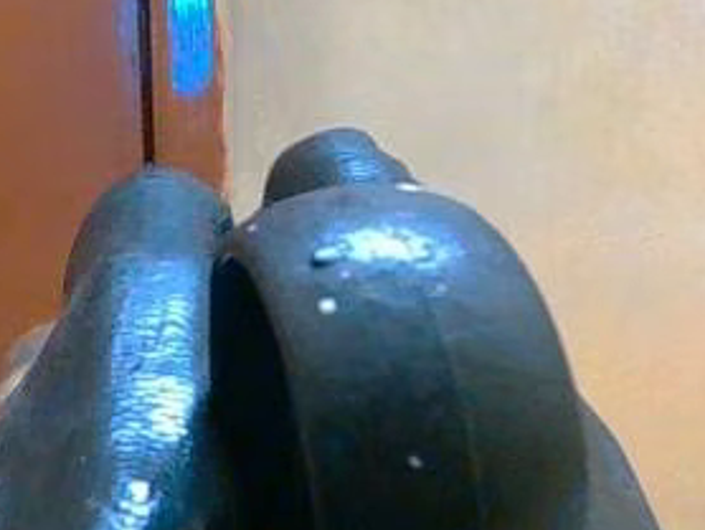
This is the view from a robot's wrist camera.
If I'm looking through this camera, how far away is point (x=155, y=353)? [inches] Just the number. 2.5
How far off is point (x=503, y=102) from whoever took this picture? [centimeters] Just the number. 54.8
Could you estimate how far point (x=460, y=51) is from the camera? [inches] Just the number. 21.4
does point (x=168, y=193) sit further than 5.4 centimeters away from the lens Yes
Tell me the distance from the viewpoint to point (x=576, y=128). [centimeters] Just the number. 55.1
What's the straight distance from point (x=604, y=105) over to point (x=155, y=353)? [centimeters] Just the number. 51.5
